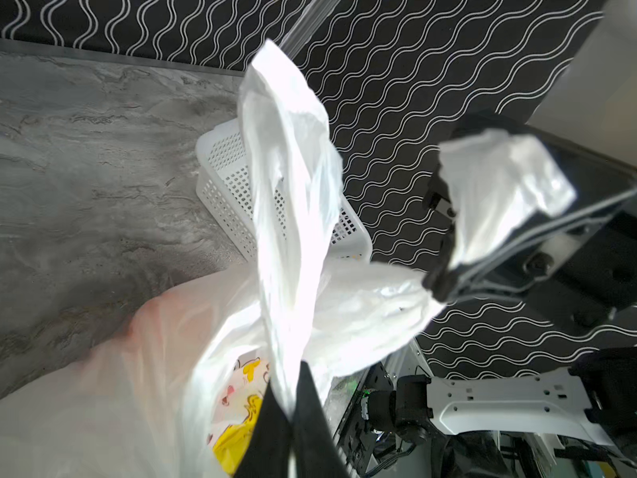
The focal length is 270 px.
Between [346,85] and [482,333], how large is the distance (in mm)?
659

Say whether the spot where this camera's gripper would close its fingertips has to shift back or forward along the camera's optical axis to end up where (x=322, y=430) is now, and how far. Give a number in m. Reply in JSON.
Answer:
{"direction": "back", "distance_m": 0.030}

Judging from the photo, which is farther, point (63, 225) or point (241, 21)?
point (241, 21)

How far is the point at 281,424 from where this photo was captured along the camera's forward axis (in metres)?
0.07

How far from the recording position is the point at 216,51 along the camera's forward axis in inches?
22.05

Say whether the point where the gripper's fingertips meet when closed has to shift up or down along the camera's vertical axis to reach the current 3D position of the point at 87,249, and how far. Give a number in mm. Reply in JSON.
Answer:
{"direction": "up", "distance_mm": 34}

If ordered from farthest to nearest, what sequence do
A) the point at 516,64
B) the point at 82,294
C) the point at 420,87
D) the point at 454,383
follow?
the point at 420,87, the point at 516,64, the point at 454,383, the point at 82,294

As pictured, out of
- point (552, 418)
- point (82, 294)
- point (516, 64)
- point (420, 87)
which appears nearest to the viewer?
point (82, 294)

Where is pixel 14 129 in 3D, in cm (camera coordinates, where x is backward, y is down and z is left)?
(-27.8, -12.1, 35.9)

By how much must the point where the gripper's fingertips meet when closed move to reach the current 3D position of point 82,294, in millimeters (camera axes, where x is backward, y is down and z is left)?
(-186, 13, 260)

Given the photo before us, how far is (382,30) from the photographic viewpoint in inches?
23.34

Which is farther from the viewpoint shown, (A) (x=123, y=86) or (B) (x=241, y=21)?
(B) (x=241, y=21)

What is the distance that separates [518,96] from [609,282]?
0.52 metres

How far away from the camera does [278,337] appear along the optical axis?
0.278 feet

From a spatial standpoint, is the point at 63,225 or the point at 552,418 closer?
the point at 63,225

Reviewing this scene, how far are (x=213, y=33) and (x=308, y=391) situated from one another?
2.145 ft

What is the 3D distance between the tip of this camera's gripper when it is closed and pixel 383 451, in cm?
55.5

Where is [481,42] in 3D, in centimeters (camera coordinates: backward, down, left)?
(-51.8, -34.8, -30.5)

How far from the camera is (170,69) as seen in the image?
47.7cm

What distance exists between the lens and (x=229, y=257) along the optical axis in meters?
0.44

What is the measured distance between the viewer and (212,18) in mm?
486

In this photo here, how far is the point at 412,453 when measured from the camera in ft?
1.67

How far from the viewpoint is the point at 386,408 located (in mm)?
521

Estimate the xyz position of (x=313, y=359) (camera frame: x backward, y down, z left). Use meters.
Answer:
(-0.132, 0.054, 0.003)

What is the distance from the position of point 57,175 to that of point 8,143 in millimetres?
54

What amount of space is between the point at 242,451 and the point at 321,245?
282mm

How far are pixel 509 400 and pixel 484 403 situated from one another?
3.2 centimetres
